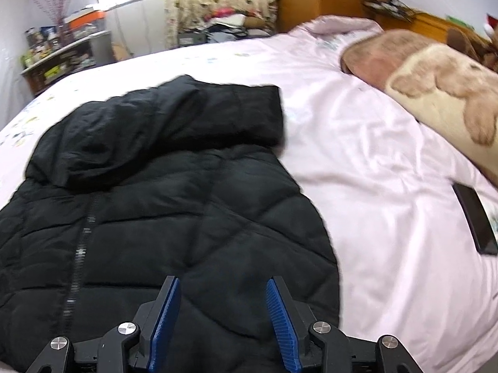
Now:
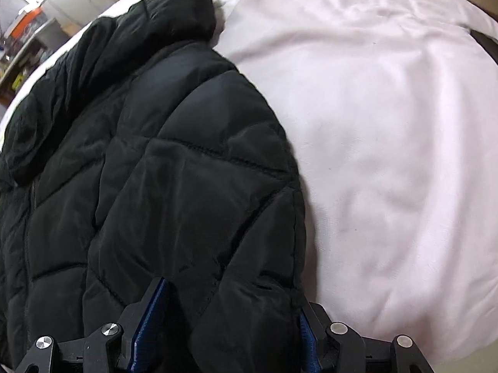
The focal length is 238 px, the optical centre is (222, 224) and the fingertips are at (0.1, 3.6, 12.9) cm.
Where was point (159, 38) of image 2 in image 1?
[246, 135]
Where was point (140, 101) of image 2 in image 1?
[237, 187]
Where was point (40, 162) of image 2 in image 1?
[107, 181]
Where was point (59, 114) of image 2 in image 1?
[140, 150]
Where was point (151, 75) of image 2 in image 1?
[243, 168]
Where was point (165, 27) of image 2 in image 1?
[254, 130]
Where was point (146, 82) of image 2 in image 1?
[239, 172]
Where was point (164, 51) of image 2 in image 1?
[245, 148]
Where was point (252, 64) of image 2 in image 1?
[309, 188]
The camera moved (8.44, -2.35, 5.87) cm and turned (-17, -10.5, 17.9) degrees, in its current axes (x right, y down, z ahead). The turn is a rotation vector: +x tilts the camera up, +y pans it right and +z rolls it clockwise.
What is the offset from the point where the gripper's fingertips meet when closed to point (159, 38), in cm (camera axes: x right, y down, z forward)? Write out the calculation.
In image 1: (246, 135)
Lens distortion: too large to triangulate
Depth by eye ≈ 16.6 cm
Right of the camera ≈ -5.9 cm
Down from the camera ≈ -17.4 cm
Offset = (right, down, depth) − fingertips = (-5.9, -17.4, 16.6) − (0.1, 3.6, 12.9) = (-6.0, -21.0, 3.7) cm
Is that point where the fingertips would close? no
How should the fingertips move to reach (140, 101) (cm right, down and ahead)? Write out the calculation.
In image 1: (237, 187)
Lens distortion: too large to triangulate
Depth by eye ≈ 14.4 cm
Right of the camera ≈ -5.7 cm
Down from the camera ≈ -8.7 cm
Offset = (right, down, depth) − fingertips = (-5.7, -8.7, 14.4) − (0.1, 3.6, 12.9) = (-5.8, -12.3, 1.5) cm
Is that point where the fingertips would close? no
